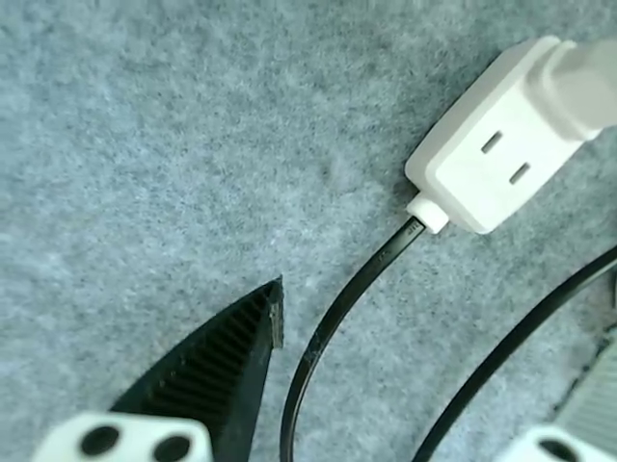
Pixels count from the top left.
(1) What's the distance to the spot at <80, 280> from the camera position? Report lengths in metres. A rough figure will do.
Solution: 0.12 metres
(2) In terms of distance to the camera, which is greater: the spot at <88, 155> or the spot at <484, 337>?
Solution: the spot at <484, 337>
(3) Estimate how far from the lens the white two-slot outlet socket at <482, 164> is. Report lengths in metres. A rough figure will do.
Solution: 0.11 metres
(4) Say which is nearer to the lens: the spot at <174, 386> or the spot at <516, 177>.
Solution: the spot at <174, 386>
(5) What's the depth of the spot at <246, 264> in this frame? Report lengths in metres. A rough figure will do.
Solution: 0.13 metres
